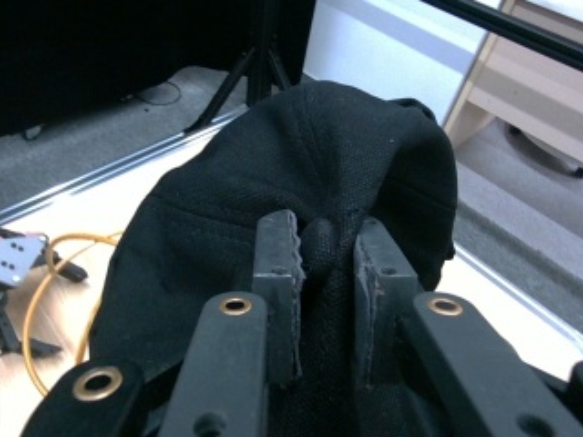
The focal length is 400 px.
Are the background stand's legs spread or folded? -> The stand's legs are spread out.
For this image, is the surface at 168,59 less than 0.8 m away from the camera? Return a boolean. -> false
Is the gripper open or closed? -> Mostly closed, pinching fabric
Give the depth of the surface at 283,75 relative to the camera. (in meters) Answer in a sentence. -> I'd estimate 1.551 m.
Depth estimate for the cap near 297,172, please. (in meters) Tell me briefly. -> 0.130 m.
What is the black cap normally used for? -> It is worn on the head, often to shade the face from the sun.
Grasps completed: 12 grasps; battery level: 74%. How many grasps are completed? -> 12 grasps have been completed.
